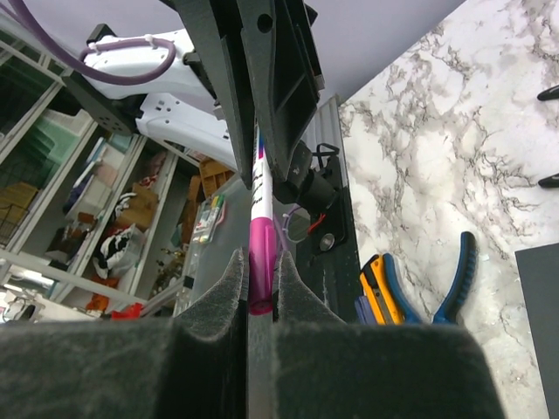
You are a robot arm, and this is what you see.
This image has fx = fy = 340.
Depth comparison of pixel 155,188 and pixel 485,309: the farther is pixel 155,188.
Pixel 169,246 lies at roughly 8.6 feet from the camera.
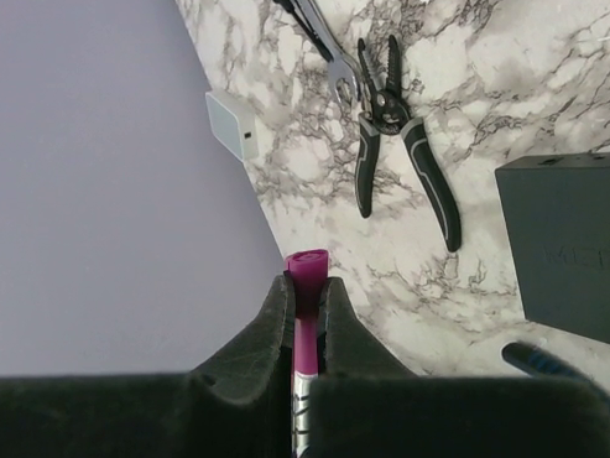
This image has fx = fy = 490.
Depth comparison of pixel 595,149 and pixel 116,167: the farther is pixel 116,167.
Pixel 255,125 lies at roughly 2.1 feet from the camera.
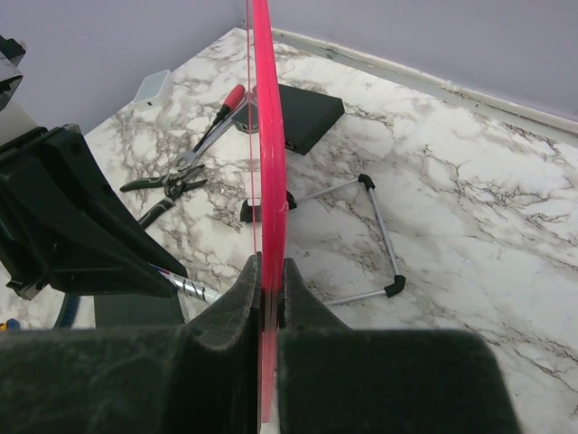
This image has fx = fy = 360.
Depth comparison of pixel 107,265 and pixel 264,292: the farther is pixel 107,265.
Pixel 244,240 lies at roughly 1.5 feet from the camera.
